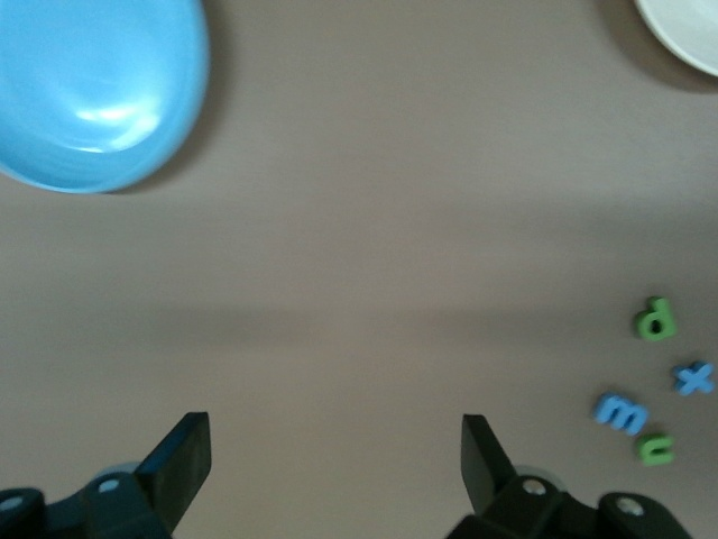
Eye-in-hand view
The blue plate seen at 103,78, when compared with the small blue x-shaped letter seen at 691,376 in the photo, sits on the left.
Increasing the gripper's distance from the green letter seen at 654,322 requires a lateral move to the left.
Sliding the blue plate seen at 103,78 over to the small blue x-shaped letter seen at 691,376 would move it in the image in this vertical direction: down.
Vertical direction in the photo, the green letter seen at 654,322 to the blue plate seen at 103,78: up.
